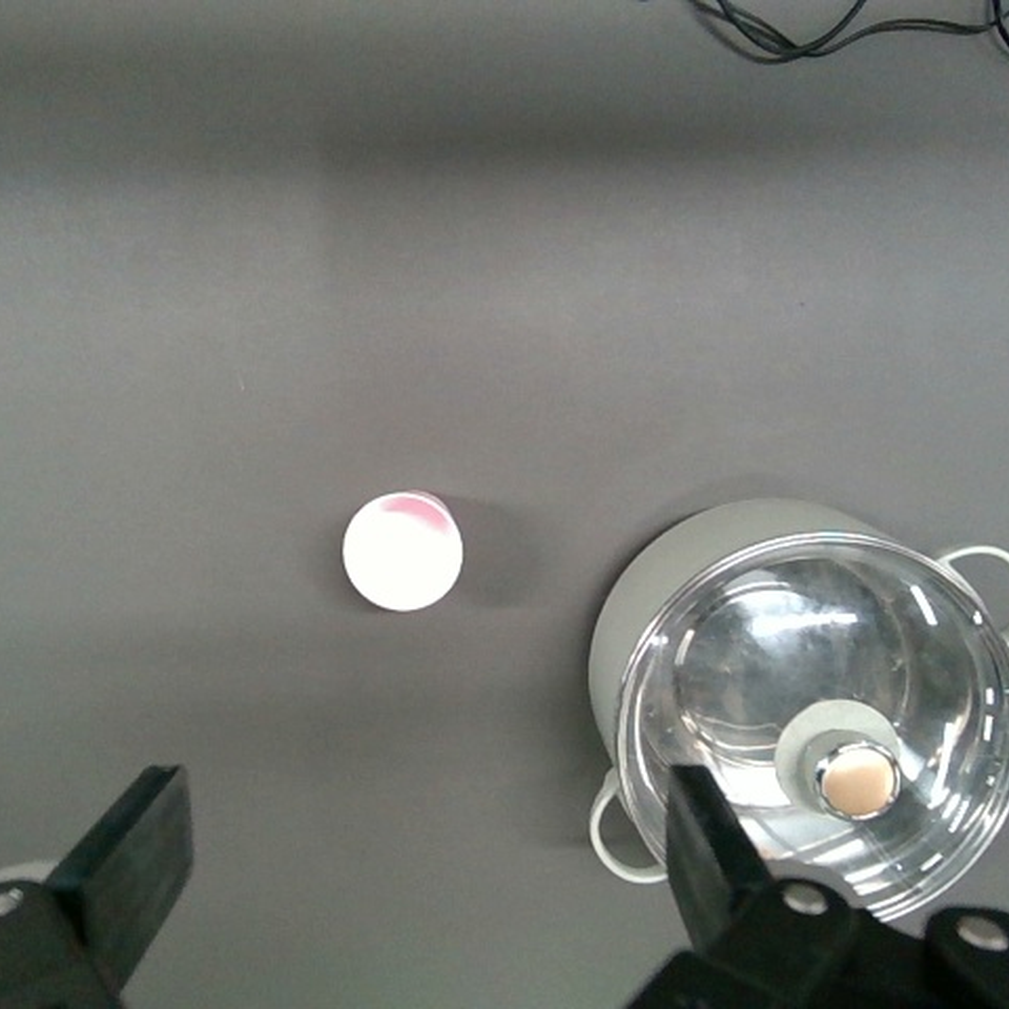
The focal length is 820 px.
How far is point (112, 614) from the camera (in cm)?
61.9
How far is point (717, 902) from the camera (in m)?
0.117
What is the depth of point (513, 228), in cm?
57.1
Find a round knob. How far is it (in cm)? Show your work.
Position in the image: (860, 772)
Edges: (816, 779), (898, 779)
Span in pixels = 898 − 816 = 82 px
True span ≈ 4.3 cm
Distance from the camera = focal length × true span / span in pixels = 820 × 4.3 / 82 = 43.0 cm
